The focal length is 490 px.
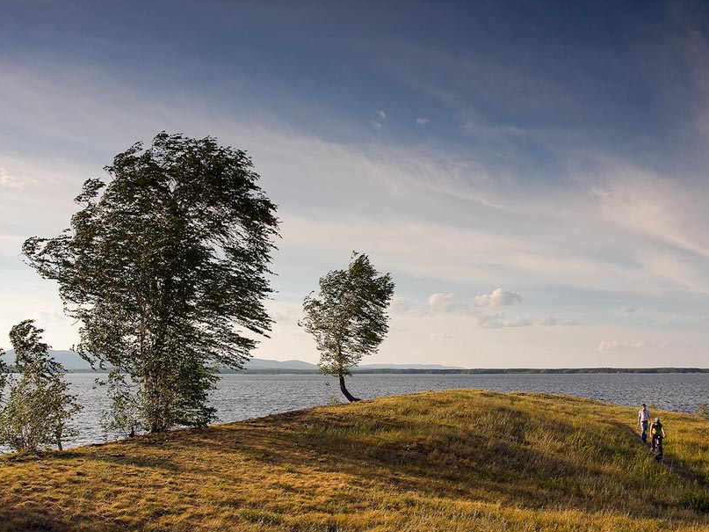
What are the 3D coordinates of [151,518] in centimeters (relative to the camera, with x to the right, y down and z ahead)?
(-513, 640, 1281)

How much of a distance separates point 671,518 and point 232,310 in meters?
21.8

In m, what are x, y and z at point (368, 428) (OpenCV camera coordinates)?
(0.76, 8.47, 25.66)

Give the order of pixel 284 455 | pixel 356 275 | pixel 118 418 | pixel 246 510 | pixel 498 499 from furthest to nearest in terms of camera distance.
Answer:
1. pixel 356 275
2. pixel 118 418
3. pixel 284 455
4. pixel 498 499
5. pixel 246 510

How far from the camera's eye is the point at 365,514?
1364cm

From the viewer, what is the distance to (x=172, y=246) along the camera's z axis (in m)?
24.6

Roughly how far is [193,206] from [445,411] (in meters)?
19.0

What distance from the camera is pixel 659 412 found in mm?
41299

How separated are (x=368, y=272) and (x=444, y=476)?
27.9m

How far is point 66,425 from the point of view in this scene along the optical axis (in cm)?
5856

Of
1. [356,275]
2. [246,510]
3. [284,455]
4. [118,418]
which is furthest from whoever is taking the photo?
[356,275]

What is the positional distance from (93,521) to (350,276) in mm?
34774

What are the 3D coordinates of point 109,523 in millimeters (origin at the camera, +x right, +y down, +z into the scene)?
(-5916, 6234, 12267)

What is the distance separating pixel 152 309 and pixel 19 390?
20.7 ft

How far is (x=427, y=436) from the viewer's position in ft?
80.0

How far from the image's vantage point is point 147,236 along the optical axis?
2499 cm

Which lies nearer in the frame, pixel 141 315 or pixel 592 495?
pixel 592 495

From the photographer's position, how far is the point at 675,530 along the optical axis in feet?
46.6

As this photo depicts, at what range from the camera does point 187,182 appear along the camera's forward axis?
27.0 metres

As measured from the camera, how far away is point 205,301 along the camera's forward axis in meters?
26.3

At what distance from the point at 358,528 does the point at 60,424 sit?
51.4ft

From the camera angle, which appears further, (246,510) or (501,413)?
(501,413)

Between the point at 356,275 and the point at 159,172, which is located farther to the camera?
the point at 356,275
